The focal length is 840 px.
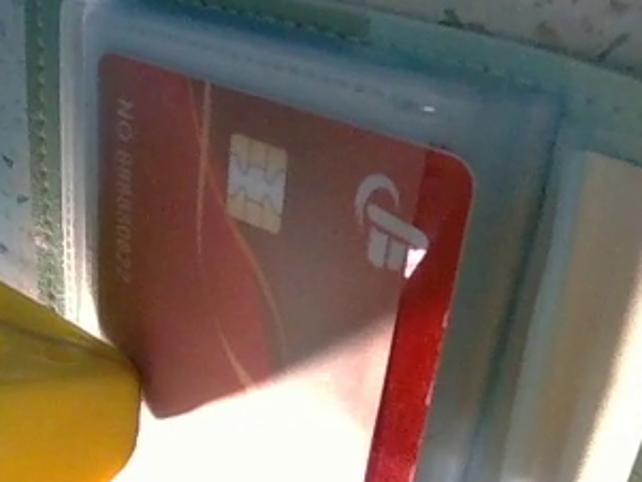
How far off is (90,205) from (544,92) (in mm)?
66

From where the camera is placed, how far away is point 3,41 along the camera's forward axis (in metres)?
0.14

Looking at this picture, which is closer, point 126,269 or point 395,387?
point 395,387

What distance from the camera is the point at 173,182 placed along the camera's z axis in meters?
0.11

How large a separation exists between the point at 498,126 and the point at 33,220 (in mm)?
100

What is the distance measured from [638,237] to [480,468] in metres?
0.03

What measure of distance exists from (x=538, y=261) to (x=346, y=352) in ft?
0.08

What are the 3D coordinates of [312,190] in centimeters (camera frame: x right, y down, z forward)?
(-0.1, -0.6, 9.6)

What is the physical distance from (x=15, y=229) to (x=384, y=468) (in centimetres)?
9.2

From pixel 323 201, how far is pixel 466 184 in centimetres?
1.7

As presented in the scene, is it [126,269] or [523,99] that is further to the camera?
[126,269]

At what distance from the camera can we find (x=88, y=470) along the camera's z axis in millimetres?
113

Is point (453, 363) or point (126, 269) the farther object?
point (126, 269)

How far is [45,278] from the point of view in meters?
0.16

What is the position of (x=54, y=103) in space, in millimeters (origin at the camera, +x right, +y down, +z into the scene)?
(-45, -23, 139)

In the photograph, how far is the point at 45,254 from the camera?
154 mm

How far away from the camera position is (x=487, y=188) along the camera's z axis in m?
0.09

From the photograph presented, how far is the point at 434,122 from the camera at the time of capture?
0.09 meters

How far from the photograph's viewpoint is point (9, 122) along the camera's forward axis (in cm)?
14.9

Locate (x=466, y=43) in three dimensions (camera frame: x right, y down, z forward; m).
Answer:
(0.016, -0.022, 0.094)

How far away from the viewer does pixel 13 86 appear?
14.5 centimetres
